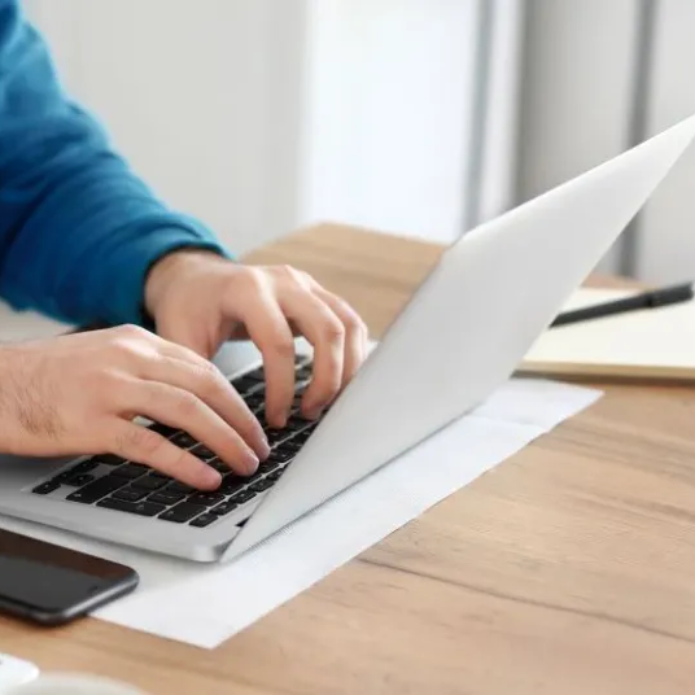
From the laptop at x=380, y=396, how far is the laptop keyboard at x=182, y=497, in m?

0.12

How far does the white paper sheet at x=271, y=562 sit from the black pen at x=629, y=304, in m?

0.50

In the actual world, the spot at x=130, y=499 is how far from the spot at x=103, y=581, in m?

0.11

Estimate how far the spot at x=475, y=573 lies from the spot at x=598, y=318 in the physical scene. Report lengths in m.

0.43

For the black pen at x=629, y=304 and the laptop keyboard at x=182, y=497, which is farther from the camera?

black pen

